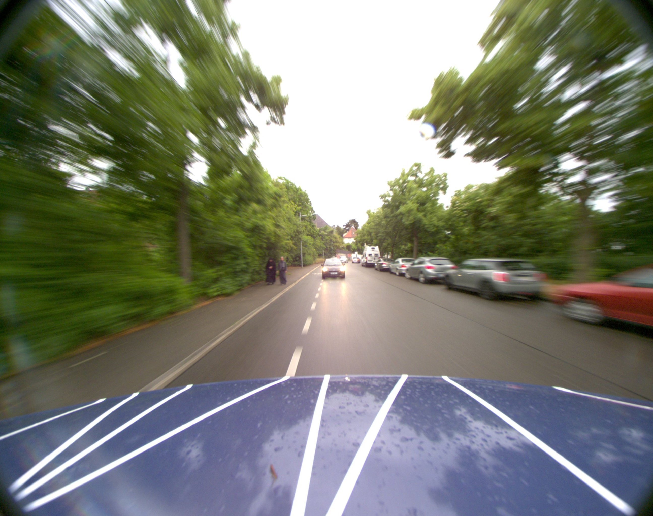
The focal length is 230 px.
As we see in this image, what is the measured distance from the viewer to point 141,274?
505cm

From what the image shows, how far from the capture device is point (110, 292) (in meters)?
4.43

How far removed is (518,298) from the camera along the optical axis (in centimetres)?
719

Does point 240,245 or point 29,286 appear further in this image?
point 240,245

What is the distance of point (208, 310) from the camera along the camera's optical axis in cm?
710

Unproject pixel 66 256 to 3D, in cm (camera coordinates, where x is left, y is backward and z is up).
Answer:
(405, -356, 6)

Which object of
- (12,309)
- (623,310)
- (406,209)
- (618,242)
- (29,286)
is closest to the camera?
(12,309)

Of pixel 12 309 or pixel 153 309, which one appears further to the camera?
pixel 153 309

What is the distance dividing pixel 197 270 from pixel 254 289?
3.51 meters

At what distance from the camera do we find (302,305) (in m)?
8.09

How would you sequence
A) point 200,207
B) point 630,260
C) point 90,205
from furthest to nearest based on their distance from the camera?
point 630,260 → point 200,207 → point 90,205

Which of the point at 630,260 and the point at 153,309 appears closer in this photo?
the point at 153,309

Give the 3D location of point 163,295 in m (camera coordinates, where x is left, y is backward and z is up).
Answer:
(3.92, -5.46, -0.83)

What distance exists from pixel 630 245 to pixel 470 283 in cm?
742

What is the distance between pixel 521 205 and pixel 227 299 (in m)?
12.0

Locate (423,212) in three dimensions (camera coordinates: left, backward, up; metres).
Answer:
(-8.01, -19.11, 4.01)

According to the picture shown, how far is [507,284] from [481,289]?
38.2 inches

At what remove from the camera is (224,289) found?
8562 mm

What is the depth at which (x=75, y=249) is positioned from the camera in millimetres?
3601

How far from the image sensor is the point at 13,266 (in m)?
2.79

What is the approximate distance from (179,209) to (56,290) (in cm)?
426

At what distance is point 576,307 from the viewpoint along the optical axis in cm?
511

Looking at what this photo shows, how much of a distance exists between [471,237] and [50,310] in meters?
21.4
